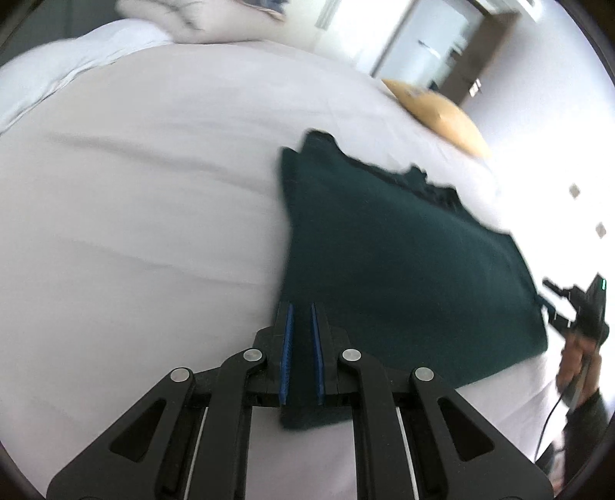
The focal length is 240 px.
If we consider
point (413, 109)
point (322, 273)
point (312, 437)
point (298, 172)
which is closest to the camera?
point (312, 437)

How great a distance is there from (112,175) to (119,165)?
0.63 inches

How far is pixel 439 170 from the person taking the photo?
1.556ft

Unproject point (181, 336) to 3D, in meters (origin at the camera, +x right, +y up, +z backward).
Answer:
(-0.073, -0.051, -0.123)

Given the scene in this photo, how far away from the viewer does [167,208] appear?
0.558ft

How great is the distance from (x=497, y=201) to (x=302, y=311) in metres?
0.821

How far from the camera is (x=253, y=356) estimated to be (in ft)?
0.230

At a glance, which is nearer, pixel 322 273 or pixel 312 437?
pixel 312 437

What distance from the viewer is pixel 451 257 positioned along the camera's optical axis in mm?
203

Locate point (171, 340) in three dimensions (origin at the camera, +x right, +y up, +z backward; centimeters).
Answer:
(-7.8, -5.3, -11.8)

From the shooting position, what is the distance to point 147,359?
105 mm

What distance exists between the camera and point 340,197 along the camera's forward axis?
20.5 centimetres

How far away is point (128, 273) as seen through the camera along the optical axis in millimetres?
128

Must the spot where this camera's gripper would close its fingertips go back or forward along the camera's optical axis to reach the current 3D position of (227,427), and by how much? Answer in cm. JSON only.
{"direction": "back", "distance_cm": 8.9}

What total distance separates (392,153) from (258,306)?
394 mm

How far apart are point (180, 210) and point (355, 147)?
29.4 centimetres

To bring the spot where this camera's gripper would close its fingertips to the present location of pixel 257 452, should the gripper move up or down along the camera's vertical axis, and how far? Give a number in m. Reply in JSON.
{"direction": "down", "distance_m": 0.078}

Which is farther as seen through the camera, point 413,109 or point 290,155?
point 413,109

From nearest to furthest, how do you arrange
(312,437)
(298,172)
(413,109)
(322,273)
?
(312,437) < (322,273) < (298,172) < (413,109)

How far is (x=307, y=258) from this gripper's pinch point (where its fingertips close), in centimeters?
4.4

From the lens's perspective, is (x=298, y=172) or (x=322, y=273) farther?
(x=298, y=172)

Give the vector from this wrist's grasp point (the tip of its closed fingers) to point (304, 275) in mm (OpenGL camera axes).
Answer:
(1, 19, -24)

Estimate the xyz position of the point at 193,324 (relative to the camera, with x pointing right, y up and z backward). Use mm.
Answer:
(-68, -45, -130)

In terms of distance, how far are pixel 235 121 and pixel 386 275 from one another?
0.277 metres

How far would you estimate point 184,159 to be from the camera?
209 mm

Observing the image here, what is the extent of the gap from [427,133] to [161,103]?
2.581 feet

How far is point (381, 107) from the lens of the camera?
0.625m
